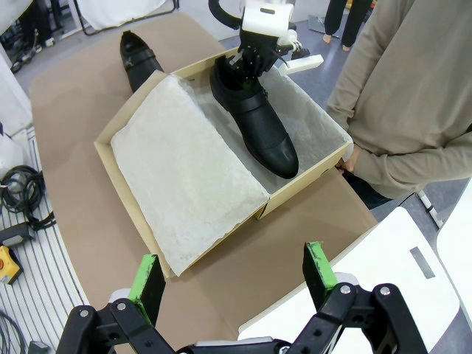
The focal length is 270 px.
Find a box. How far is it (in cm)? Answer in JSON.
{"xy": [320, 162], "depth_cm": 44.0}
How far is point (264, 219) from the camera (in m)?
0.521
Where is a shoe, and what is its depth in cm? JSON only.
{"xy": [268, 141], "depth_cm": 48.2}
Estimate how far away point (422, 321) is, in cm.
35.5
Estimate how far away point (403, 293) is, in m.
0.386
